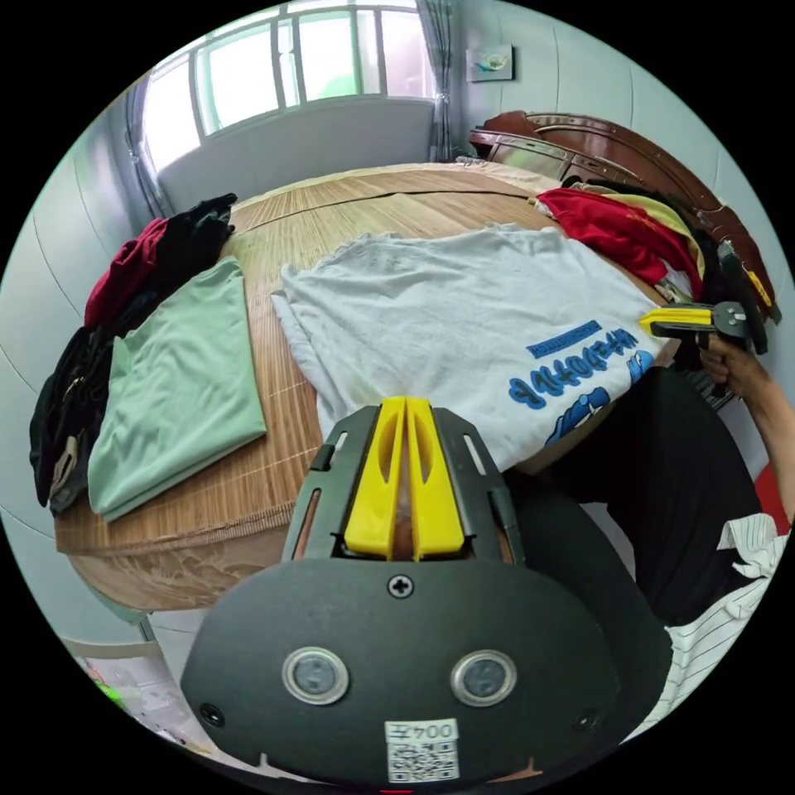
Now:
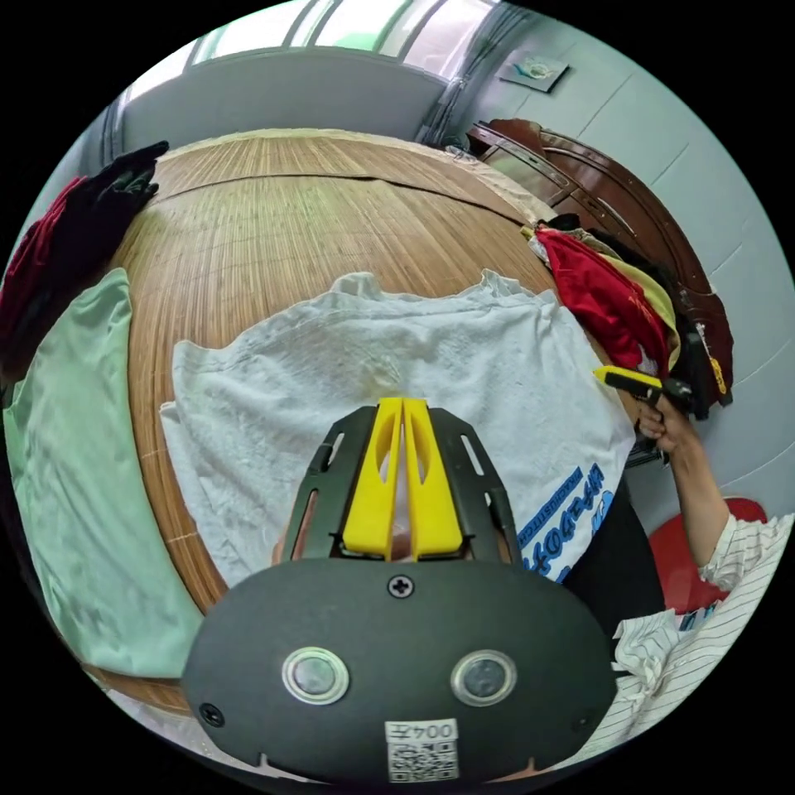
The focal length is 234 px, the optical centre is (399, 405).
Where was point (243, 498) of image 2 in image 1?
[316, 313]
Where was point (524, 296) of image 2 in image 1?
[521, 232]
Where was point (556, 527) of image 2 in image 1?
[579, 356]
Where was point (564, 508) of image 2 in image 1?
[585, 344]
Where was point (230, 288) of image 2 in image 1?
[312, 258]
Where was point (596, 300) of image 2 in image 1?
[601, 227]
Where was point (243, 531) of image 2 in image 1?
[312, 324]
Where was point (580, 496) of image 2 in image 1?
[604, 341]
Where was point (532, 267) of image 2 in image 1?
[540, 222]
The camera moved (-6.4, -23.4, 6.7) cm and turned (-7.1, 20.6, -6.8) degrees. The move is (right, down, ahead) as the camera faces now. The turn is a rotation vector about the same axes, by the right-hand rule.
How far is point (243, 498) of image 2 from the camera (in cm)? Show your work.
Match in image 1: (316, 313)
Lens distortion: too large to triangulate
Estimated depth ≈ 14.1 cm
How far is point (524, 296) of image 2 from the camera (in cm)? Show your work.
Match in image 1: (521, 232)
Lens distortion: too large to triangulate
Estimated depth ≈ 40.0 cm
